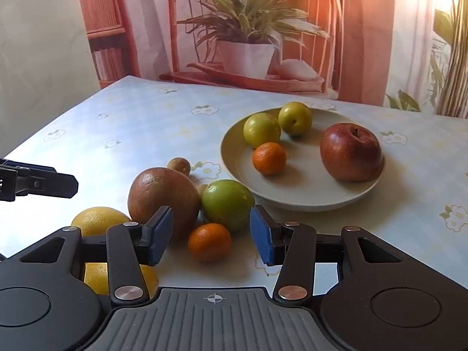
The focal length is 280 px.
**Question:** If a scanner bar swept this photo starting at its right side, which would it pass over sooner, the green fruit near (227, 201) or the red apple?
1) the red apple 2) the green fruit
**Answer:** 1

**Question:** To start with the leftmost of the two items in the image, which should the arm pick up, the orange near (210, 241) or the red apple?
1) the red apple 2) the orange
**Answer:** 2

